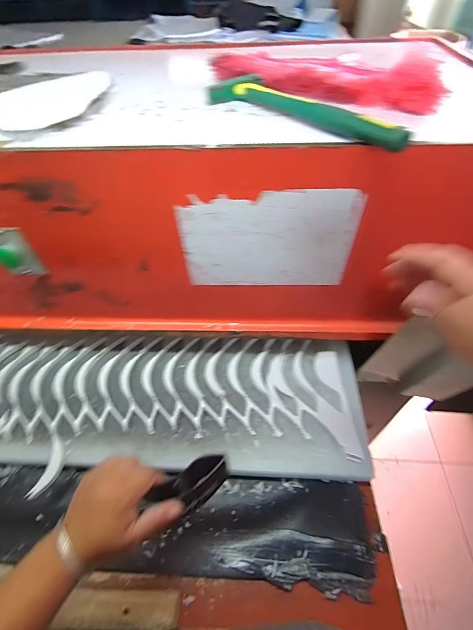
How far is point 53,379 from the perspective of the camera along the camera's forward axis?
0.63 m

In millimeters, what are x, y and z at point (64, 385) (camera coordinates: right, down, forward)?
(-344, 142, 621)

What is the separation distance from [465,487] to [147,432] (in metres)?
1.52

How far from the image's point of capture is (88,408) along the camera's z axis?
1.934 ft

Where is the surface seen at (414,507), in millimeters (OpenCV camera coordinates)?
(801, 870, 1399)

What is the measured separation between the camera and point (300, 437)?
541 mm

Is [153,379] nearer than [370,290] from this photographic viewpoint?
No

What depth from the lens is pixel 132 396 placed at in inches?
23.63

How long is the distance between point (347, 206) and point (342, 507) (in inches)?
18.18

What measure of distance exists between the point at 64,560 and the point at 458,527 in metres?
1.62

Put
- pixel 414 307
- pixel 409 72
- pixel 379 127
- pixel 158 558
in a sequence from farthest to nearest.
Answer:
pixel 158 558
pixel 409 72
pixel 379 127
pixel 414 307

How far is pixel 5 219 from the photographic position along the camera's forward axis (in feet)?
1.51

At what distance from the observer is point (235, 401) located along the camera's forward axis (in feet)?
1.92

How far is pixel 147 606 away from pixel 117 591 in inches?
1.98

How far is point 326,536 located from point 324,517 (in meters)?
0.03

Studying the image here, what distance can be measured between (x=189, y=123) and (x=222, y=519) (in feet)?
1.97

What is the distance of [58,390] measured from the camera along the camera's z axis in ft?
2.02

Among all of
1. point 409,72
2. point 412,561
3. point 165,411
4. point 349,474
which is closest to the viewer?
point 409,72

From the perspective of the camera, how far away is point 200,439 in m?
0.55

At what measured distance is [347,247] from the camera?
462 millimetres

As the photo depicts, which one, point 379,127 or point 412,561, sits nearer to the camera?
point 379,127

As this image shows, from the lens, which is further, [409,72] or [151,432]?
[151,432]

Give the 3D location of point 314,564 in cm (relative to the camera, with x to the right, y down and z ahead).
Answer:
(11.3, 36.1, 44.8)
